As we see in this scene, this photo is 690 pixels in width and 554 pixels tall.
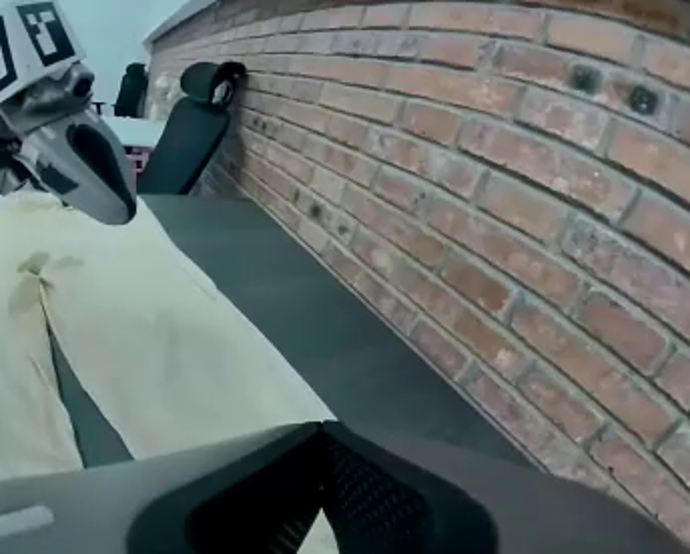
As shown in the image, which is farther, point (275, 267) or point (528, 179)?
point (275, 267)

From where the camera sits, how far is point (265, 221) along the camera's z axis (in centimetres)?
73.8

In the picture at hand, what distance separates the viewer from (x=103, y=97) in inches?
106.04

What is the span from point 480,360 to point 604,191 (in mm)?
263

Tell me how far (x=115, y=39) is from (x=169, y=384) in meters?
4.325

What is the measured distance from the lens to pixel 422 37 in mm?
414

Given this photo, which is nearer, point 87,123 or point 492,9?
point 87,123

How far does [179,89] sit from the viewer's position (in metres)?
1.500

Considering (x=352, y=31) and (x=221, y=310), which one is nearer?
(x=221, y=310)

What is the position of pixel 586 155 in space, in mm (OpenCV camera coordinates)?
(277, -136, 285)

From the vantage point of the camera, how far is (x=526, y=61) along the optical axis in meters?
0.312

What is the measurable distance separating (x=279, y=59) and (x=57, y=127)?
2.403ft

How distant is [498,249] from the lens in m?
0.376

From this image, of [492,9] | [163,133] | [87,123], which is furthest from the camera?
[163,133]

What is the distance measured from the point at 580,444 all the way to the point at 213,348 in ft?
1.546

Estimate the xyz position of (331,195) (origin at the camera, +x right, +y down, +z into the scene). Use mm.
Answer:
(-26, -165, 604)

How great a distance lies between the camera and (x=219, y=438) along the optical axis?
0.839 feet

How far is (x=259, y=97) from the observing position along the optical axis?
2.638 ft

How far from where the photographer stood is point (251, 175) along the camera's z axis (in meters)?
0.855

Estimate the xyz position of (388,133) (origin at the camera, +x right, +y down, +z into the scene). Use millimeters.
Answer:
(75, -244, 489)

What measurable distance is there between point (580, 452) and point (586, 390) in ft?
0.274

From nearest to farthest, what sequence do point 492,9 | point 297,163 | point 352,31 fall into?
1. point 492,9
2. point 352,31
3. point 297,163

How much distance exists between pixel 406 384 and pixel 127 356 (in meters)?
0.353
